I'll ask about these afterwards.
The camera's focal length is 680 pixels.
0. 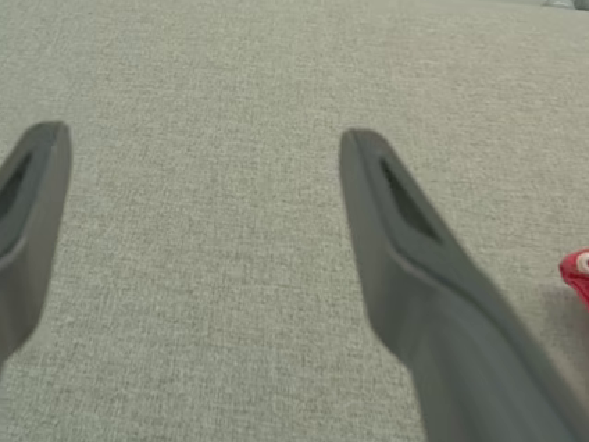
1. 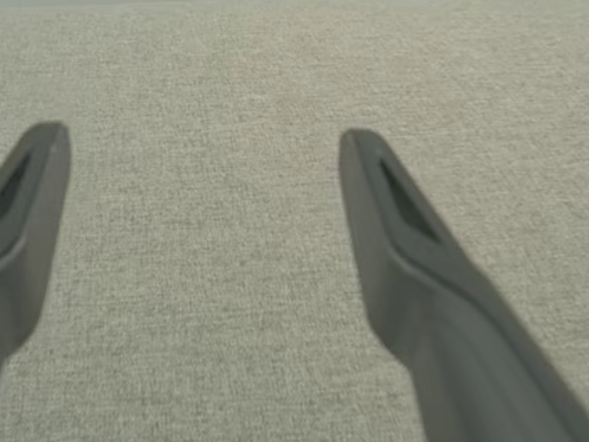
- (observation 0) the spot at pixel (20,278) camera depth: 78mm.
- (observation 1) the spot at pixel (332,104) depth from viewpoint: 302mm.
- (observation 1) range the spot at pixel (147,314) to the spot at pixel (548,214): 149mm.
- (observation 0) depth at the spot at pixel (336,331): 253mm.
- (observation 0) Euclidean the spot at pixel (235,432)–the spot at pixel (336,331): 52mm.
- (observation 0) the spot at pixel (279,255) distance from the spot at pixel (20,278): 195mm.
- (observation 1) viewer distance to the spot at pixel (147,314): 216mm.
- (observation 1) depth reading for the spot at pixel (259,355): 212mm.
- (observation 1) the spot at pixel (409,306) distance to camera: 85mm.
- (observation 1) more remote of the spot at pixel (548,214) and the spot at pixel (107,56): The spot at pixel (107,56).
